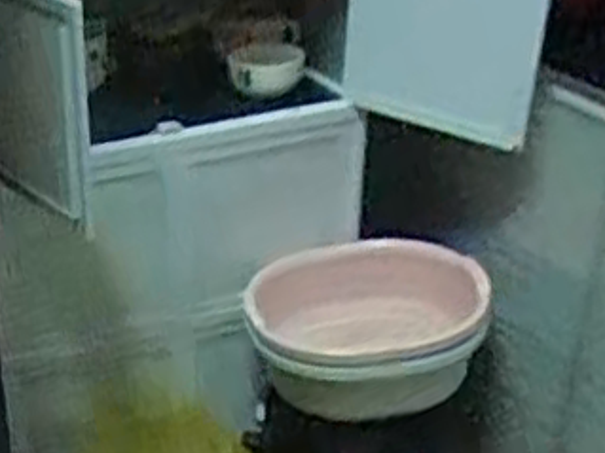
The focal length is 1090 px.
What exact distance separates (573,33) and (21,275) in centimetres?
71.2

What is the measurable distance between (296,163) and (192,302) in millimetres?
239

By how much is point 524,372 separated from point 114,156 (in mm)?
597

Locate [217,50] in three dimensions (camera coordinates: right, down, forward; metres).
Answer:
(-0.121, -0.244, 1.572)

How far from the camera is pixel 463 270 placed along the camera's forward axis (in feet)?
5.221

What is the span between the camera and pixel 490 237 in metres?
1.513

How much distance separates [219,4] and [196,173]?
0.732 ft

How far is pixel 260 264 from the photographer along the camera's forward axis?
1.600 meters

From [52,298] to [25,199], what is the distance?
7.01 inches

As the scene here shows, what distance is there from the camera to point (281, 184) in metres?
1.584

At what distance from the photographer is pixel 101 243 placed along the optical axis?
143.7cm

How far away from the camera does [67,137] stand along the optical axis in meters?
1.292

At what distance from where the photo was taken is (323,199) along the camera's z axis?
5.249 feet

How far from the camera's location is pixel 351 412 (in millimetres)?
1521

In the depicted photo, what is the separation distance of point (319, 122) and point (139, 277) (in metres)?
0.326

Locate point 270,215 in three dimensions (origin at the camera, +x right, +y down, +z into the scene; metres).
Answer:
(-0.047, -0.016, 1.587)

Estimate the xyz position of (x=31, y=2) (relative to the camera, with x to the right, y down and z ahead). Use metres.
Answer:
(-0.270, -0.227, 1.102)

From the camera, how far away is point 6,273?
1374 mm

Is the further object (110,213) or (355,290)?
(355,290)
